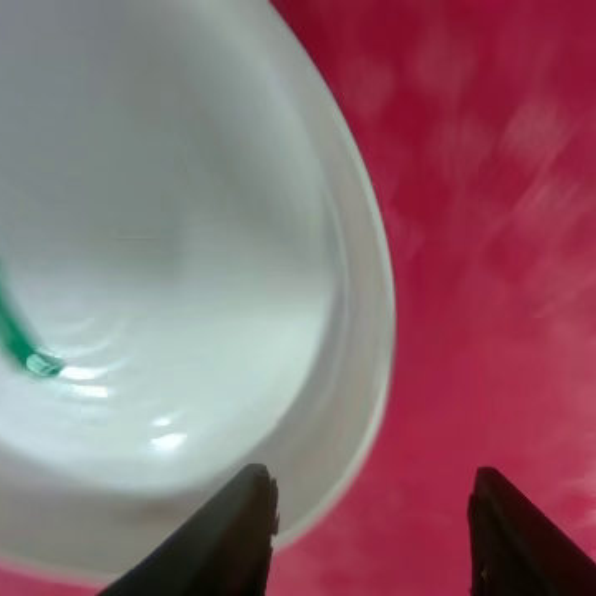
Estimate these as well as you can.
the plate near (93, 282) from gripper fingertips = 3.7 inches
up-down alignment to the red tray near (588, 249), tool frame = Up: 1.1 inches
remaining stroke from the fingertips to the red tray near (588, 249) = 1.8 inches
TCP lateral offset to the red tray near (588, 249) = Right: 2.0 inches
